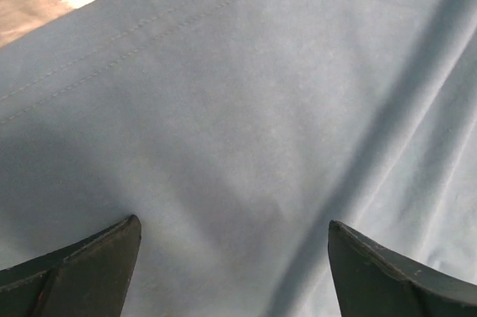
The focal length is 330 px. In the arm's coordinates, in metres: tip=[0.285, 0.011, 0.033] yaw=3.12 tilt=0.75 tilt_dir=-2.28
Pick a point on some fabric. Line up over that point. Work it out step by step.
Fabric: at (241, 115)
Spot straight below the gripper: (209, 208)
Gap right in the image ≈ 0.017 m
Gap up in the image ≈ 0.046 m
Image right, in the arm's axes = (cos(yaw), sin(yaw)) = (cos(3.12), sin(3.12)) = (-1.000, 0.022)
Image up, in the arm's axes = (-sin(yaw), cos(yaw)) = (-0.022, -1.000)
Move = gap right · image right + gap up · image up = 0.017 · (-1.000, 0.022) + 0.046 · (-0.022, -1.000) = (-0.018, -0.046) m
Target = tip + move = (0.285, 0.011) + (-0.018, -0.046) = (0.267, -0.035) m
Length of the move = √((-0.018)² + (-0.046)²) = 0.049 m
Lined up before moving (within 0.02 m)? 0.049 ≥ 0.02, so no
